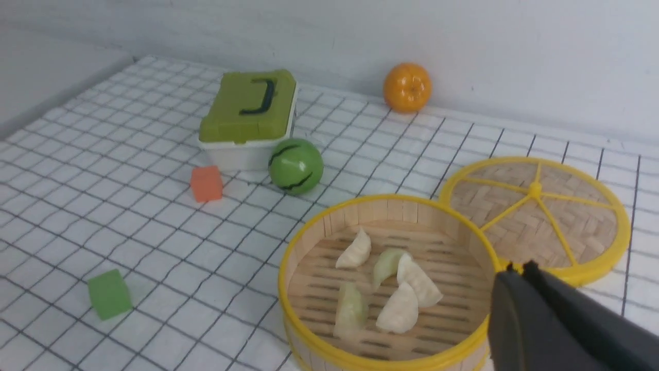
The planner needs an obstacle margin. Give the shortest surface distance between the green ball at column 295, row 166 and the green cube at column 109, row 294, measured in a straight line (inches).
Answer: 9 inches
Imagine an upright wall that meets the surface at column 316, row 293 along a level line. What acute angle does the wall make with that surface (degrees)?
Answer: 87 deg
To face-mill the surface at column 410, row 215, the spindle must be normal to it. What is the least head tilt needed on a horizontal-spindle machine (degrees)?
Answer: 5 deg
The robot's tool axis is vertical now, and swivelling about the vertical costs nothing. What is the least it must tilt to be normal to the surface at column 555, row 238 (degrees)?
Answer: 18 deg
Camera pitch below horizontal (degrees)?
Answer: 39 deg
